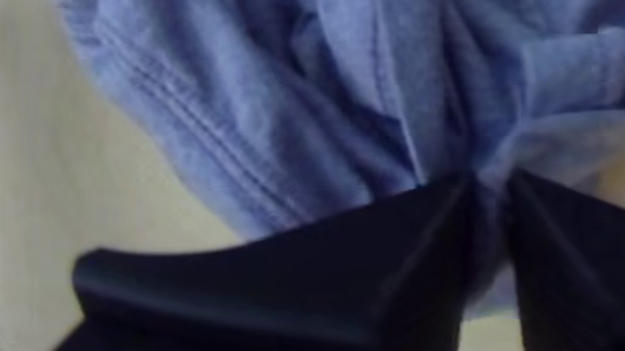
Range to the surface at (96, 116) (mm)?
299

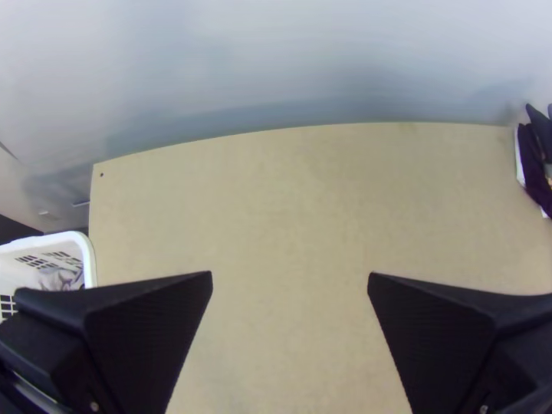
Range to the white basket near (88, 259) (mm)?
338

